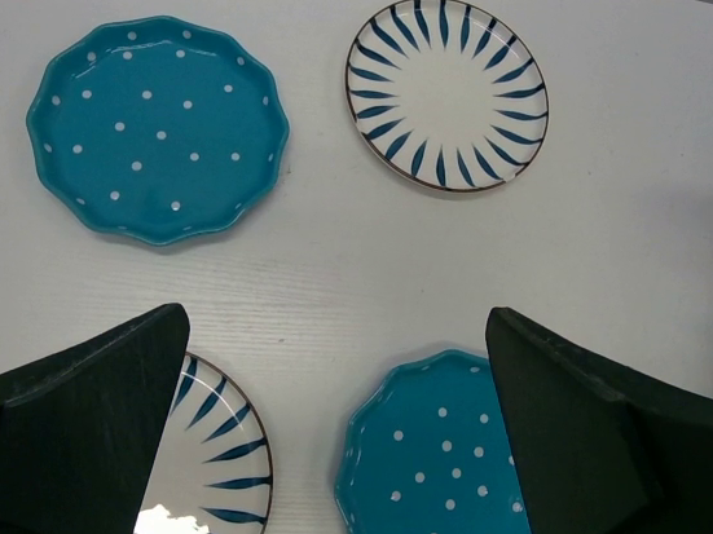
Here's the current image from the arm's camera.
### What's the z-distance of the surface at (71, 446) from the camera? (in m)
0.090

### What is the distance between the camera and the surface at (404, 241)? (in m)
0.447

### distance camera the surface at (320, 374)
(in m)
0.408

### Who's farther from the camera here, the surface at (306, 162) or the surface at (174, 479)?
surface at (306, 162)

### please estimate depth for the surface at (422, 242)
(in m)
0.450

